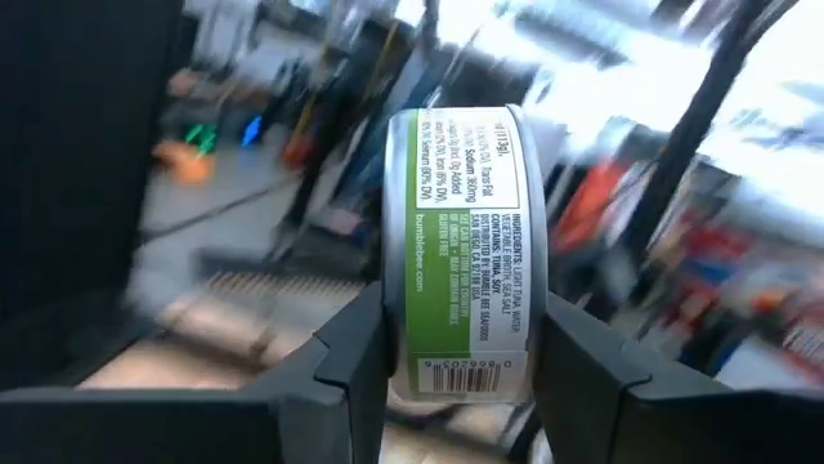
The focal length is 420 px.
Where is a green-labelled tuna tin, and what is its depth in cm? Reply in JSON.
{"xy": [465, 223], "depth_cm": 8.4}
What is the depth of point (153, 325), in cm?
72.8
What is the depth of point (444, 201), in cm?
8.6
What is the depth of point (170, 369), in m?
0.650
